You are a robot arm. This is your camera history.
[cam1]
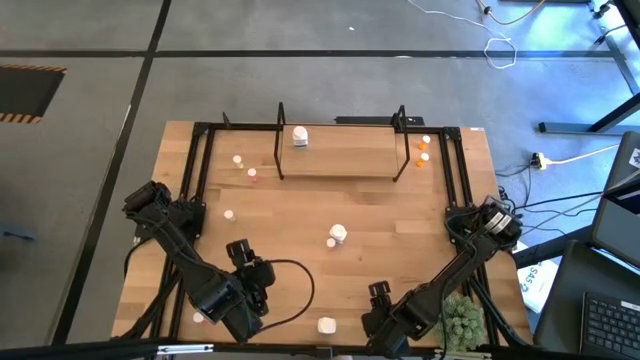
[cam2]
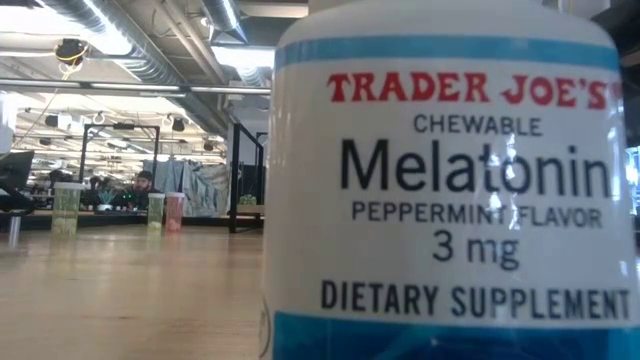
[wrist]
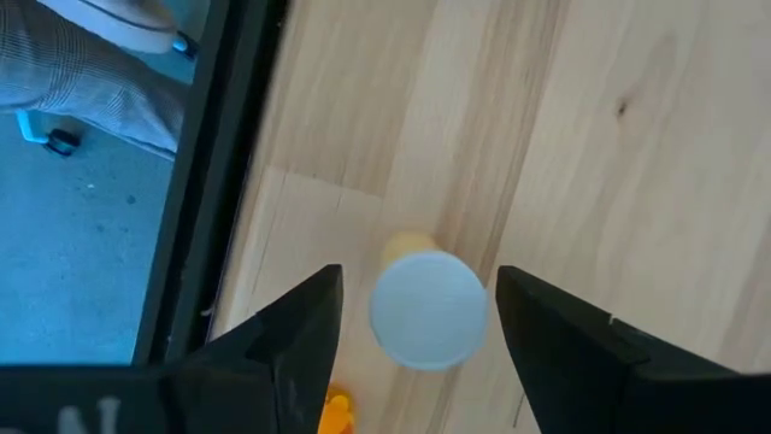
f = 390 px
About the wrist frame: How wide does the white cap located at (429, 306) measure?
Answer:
~0.027 m
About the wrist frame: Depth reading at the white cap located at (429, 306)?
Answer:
~0.090 m
